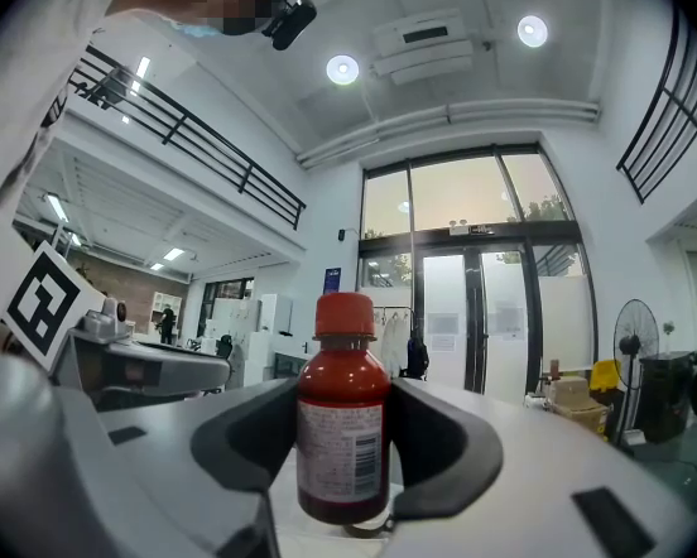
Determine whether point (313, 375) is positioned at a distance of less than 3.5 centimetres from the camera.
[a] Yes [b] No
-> [b] No
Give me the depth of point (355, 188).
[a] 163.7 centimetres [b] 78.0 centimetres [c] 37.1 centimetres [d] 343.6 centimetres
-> [d] 343.6 centimetres
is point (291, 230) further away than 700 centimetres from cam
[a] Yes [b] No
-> [b] No
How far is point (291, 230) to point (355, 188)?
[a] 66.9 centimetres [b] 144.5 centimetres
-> [b] 144.5 centimetres
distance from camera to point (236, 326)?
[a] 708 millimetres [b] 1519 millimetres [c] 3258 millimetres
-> [c] 3258 millimetres
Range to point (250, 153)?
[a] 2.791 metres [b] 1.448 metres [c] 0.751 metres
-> [a] 2.791 metres
